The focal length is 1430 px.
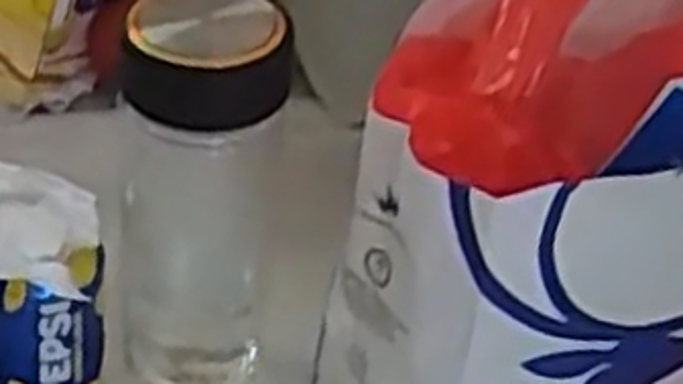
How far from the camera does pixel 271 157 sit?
3.037 ft

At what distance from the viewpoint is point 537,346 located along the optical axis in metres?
0.630

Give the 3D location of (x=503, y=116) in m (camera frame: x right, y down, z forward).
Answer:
(0.069, -0.032, 0.633)

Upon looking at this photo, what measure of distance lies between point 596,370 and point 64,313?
0.244 m

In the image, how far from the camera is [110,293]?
2.298 ft

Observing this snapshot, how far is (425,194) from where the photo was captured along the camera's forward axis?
592 millimetres

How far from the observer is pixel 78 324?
66.2 centimetres

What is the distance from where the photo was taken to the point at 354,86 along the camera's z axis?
84.1 cm

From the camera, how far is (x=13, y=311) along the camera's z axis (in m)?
0.655

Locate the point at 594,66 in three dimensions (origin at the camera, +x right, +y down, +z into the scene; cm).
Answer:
(12.4, -6.2, 72.9)

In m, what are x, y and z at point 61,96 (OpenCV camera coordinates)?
(-0.164, -0.057, 0.829)

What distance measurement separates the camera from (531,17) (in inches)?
25.47

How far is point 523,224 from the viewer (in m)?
0.583
